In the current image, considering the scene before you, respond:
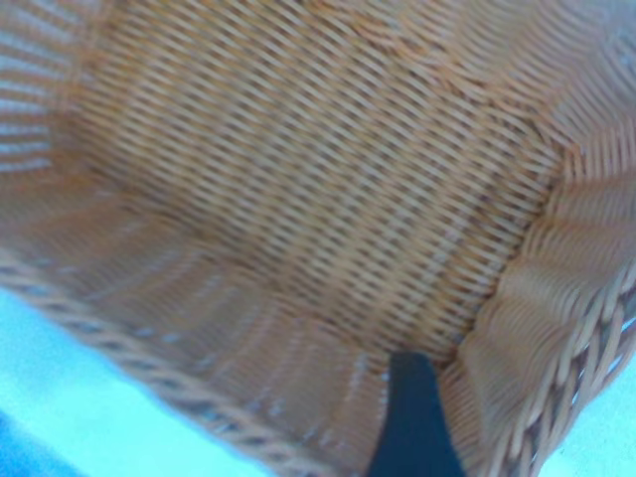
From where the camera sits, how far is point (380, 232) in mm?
271

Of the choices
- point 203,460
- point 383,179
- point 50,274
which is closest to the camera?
point 50,274

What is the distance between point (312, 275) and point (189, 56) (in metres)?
0.12

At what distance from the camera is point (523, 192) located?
25.6 cm

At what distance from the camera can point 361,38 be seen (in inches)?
10.65

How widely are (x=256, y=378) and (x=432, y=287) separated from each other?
88 millimetres

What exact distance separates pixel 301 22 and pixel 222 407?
172 mm

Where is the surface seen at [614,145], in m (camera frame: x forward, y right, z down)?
(0.228, 0.113, -0.036)

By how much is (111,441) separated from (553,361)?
0.771 ft

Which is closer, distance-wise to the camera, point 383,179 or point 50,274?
point 50,274

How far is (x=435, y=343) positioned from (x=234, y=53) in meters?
0.16

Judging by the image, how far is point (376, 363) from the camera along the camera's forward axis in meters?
0.27

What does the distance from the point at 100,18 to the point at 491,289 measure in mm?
220

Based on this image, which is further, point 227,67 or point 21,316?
point 21,316

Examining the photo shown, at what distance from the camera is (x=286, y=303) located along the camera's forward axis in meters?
0.28

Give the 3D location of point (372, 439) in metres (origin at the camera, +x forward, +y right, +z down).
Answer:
(0.233, 0.023, 0.076)

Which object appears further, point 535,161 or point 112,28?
point 112,28

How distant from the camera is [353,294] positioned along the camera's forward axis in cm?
27.6

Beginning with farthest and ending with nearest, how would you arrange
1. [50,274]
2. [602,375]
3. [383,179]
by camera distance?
1. [383,179]
2. [50,274]
3. [602,375]

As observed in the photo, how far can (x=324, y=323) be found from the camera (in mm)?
281

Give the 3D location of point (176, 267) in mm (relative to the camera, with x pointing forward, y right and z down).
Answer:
(272, -62, 11)

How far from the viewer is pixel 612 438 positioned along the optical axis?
0.870ft

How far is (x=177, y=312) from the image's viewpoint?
0.815ft
